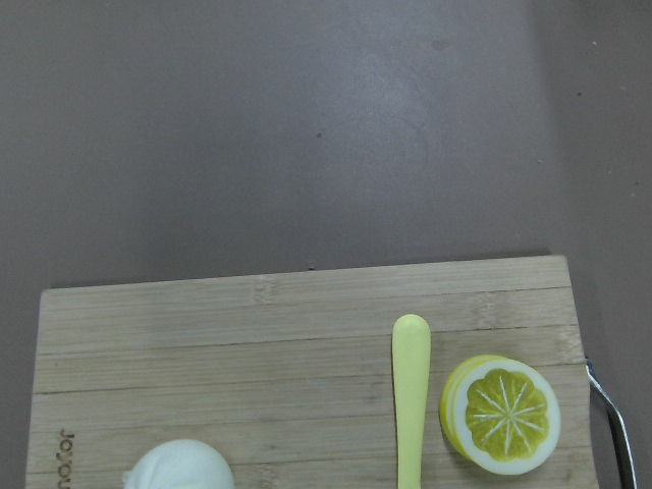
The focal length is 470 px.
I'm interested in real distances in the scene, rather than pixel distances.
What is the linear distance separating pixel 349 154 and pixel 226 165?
0.087 metres

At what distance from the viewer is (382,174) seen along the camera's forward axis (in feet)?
1.063

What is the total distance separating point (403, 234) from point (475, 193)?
0.056m

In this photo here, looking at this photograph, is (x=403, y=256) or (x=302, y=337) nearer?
(x=302, y=337)

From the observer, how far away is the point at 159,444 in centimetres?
27.6

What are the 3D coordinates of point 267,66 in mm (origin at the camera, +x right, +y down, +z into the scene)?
(-44, -130, 348)

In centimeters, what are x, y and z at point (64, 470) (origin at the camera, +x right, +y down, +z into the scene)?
(-15.4, 13.3, 27.5)

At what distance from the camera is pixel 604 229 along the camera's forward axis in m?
0.307

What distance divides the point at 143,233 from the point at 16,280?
0.090 m

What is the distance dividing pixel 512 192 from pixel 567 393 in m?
0.130

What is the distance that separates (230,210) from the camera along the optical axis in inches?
12.71

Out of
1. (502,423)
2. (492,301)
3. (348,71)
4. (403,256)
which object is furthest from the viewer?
(348,71)

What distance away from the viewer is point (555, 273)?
11.22 inches

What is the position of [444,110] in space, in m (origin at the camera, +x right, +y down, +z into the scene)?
(0.083, -0.094, 0.333)

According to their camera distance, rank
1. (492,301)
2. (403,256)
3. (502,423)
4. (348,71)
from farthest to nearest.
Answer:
(348,71) → (403,256) → (492,301) → (502,423)

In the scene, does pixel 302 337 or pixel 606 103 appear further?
pixel 606 103

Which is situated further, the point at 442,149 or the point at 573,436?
the point at 442,149

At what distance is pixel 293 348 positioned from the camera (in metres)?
0.285

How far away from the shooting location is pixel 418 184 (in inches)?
12.62

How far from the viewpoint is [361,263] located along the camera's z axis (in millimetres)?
309

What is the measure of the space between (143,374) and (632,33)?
1.346 ft

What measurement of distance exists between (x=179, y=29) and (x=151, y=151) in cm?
10.2

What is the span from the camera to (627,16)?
344 mm
